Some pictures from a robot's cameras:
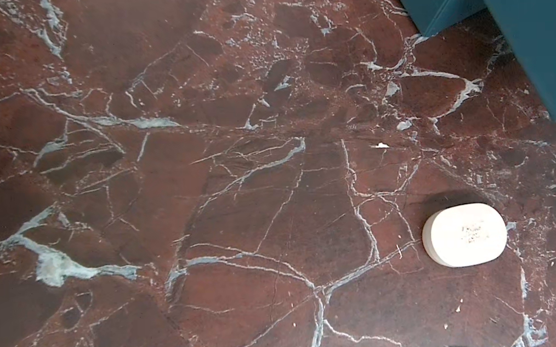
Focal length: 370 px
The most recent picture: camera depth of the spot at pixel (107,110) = 301 millimetres
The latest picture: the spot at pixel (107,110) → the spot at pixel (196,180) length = 86 millimetres
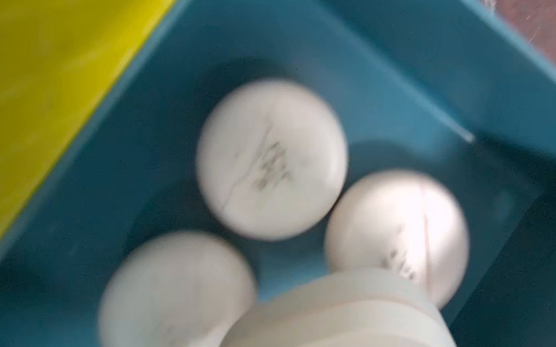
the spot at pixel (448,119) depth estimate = 138 millimetres
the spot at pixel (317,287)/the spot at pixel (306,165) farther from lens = The spot at pixel (306,165)
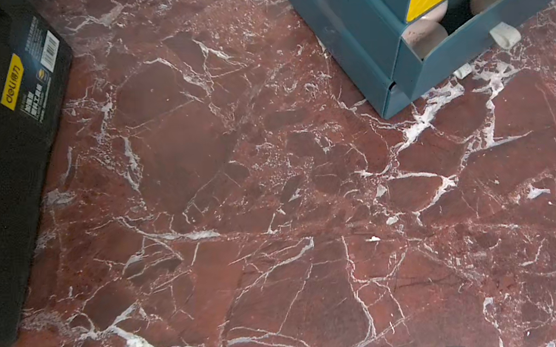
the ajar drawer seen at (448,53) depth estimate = 316 millimetres
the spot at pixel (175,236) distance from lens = 410 millimetres
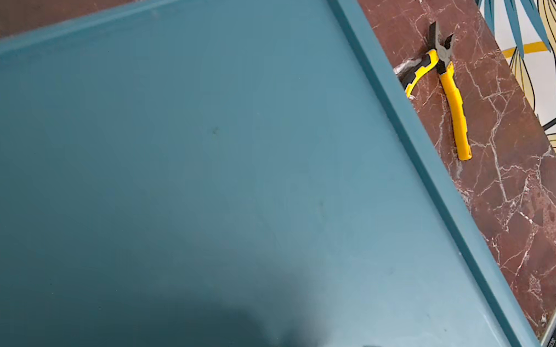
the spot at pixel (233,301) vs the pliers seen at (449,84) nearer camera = The spot at pixel (233,301)
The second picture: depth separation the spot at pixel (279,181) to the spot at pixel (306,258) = 21 millimetres
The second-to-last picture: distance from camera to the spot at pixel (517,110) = 392 millimetres
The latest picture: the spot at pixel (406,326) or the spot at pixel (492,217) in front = The spot at pixel (406,326)
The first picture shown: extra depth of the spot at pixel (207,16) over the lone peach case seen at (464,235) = 65 millimetres
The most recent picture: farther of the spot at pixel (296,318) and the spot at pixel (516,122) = The spot at pixel (516,122)
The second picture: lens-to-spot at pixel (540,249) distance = 122 millimetres
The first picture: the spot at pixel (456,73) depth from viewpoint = 307 millimetres
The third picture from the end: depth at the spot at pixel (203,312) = 120 millimetres
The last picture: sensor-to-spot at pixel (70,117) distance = 102 millimetres
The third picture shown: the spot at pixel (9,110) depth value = 399 millimetres
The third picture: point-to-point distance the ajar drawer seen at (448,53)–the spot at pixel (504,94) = 139 millimetres
